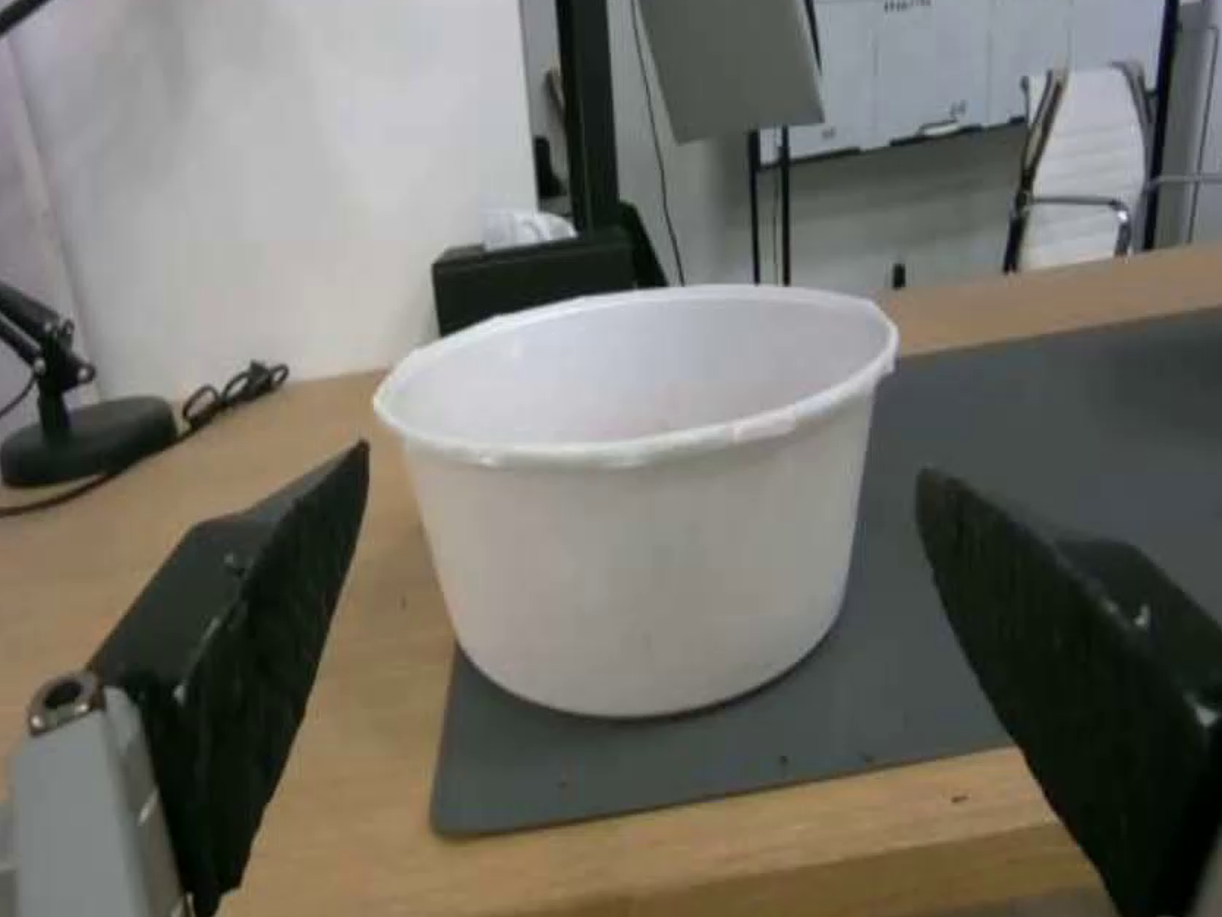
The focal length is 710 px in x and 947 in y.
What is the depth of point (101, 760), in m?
0.066
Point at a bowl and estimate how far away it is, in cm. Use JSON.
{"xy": [643, 494], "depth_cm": 22.7}
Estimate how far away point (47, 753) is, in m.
0.067
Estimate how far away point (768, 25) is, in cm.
171.6
